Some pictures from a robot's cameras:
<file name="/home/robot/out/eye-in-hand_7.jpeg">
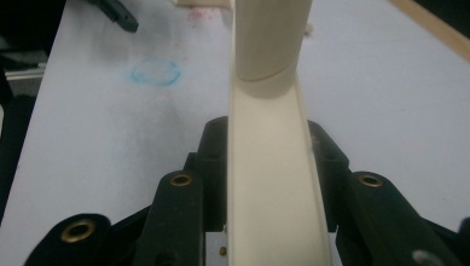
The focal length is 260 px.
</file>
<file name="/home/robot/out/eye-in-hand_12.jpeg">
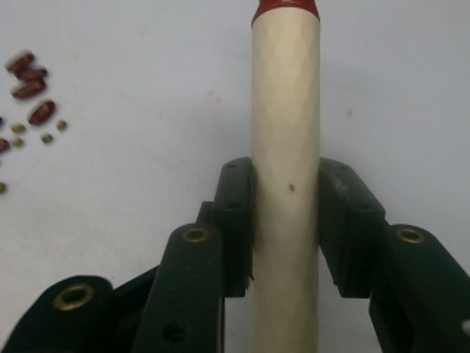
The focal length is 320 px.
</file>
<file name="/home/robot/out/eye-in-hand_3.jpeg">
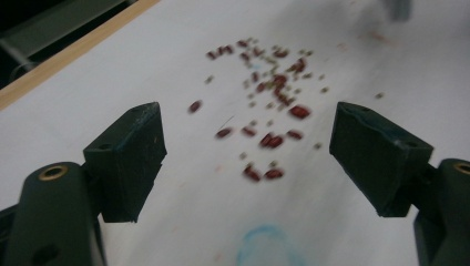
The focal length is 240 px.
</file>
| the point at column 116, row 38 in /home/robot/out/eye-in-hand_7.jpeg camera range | 302 mm |
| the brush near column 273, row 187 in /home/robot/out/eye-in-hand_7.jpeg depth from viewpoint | 77 mm |
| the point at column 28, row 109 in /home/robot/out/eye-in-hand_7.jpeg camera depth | 300 mm |
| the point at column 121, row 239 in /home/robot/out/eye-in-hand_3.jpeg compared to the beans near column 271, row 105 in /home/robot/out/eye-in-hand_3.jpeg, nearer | the point at column 121, row 239 in /home/robot/out/eye-in-hand_3.jpeg |
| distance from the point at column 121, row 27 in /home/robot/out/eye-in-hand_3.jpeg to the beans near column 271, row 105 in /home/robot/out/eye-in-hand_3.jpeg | 348 mm |
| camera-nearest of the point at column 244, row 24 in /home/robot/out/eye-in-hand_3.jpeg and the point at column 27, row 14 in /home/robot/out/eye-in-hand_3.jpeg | the point at column 244, row 24 in /home/robot/out/eye-in-hand_3.jpeg |
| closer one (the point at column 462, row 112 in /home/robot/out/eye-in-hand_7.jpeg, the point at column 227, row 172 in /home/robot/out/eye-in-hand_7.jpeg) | the point at column 227, row 172 in /home/robot/out/eye-in-hand_7.jpeg |
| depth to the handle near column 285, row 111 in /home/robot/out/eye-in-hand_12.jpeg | 92 mm |
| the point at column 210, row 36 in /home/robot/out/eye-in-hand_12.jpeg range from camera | 197 mm |
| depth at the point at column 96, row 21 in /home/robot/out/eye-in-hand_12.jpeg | 208 mm |
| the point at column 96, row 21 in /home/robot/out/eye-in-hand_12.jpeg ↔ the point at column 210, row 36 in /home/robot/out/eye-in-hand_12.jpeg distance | 75 mm |
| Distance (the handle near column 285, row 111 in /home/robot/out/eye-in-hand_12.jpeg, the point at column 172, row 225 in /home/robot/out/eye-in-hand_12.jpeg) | 78 mm |
